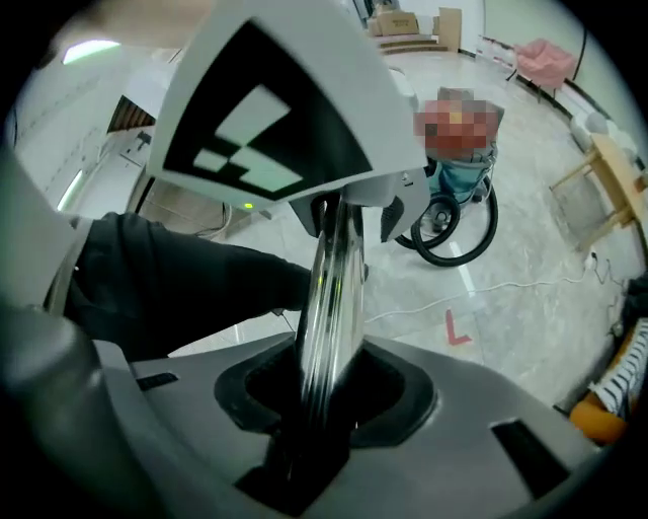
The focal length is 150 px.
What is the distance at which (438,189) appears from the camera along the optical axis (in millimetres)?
473

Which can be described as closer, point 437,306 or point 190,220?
point 437,306

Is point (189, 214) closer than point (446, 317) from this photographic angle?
No

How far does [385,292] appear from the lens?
0.609 meters

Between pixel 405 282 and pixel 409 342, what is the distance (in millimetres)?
244

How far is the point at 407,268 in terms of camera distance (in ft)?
1.971

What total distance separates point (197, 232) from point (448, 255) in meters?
1.445

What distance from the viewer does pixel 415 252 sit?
0.601 metres

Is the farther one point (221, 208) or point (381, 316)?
point (221, 208)

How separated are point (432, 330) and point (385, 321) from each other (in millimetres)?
199

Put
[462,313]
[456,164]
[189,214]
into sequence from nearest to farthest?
1. [456,164]
2. [462,313]
3. [189,214]

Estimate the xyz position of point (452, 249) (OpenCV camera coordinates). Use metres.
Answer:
(0.540, -0.039, 0.543)

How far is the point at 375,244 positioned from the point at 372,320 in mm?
332

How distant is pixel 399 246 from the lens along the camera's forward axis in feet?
2.074

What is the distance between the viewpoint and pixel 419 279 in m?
0.571

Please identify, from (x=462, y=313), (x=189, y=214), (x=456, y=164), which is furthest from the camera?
(x=189, y=214)

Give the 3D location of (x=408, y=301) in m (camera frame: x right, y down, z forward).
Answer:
(0.339, 0.173, 0.567)

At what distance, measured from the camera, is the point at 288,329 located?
0.706 metres

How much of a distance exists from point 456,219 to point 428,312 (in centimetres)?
38.7

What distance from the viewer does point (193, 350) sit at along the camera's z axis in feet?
3.134

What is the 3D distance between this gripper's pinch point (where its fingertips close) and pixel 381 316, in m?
0.570

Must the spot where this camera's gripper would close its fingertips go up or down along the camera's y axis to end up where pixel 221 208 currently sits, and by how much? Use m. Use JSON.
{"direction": "up", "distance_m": 0.343}

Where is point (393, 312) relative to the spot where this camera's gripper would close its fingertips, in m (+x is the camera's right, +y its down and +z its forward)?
(0.285, 0.166, 0.471)

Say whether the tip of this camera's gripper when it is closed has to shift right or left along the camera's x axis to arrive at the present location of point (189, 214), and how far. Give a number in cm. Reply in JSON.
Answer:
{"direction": "left", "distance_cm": 78.7}

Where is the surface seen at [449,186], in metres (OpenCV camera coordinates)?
(0.451, -0.266, 0.437)

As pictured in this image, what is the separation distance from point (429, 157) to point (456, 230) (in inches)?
14.26

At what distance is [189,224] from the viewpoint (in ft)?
2.562
